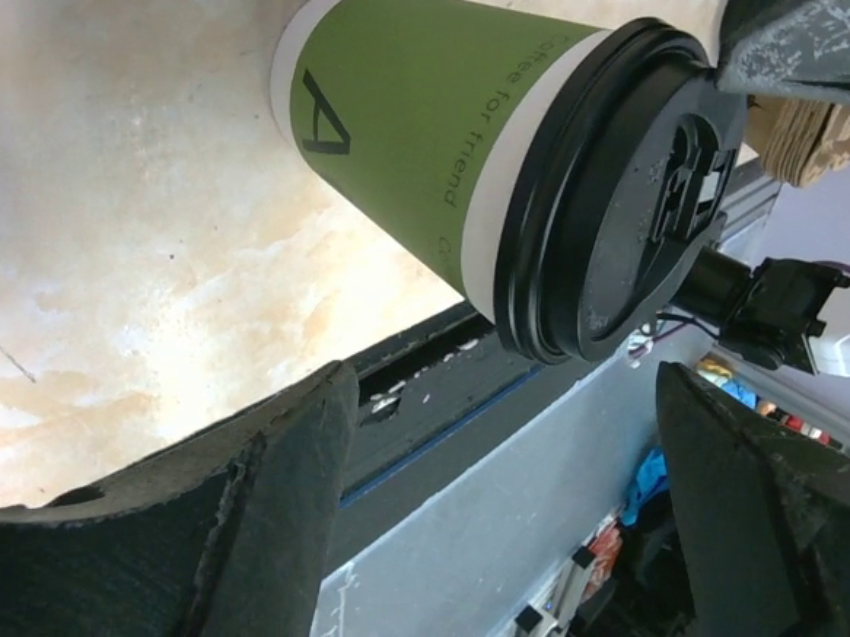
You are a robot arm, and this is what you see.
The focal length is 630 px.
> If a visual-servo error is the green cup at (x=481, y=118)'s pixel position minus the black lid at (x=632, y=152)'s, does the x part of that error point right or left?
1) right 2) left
2
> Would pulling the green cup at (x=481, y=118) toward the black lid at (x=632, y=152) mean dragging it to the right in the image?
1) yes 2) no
1
